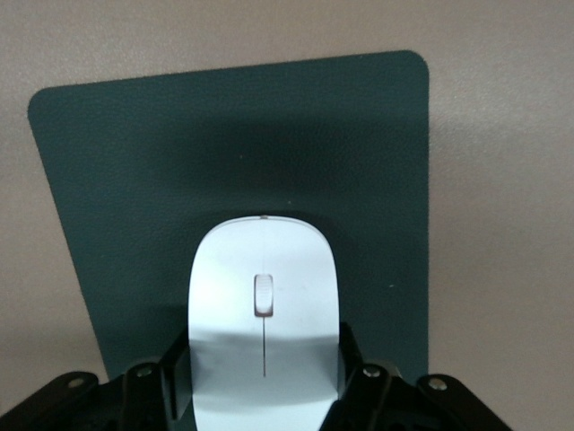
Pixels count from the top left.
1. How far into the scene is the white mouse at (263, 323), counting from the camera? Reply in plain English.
It's roughly 127 millimetres from the lens.
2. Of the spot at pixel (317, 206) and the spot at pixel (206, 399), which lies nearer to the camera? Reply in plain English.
The spot at pixel (206, 399) is in front.
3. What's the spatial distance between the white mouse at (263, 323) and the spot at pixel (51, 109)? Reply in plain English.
118 millimetres or so.
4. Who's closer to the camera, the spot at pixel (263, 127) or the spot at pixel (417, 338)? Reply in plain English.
Pretty sure it's the spot at pixel (263, 127).
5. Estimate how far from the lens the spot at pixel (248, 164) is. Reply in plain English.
Maybe 151 millimetres.
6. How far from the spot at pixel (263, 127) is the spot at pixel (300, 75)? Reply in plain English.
~26 millimetres
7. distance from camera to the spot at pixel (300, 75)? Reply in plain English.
The depth is 145 millimetres.
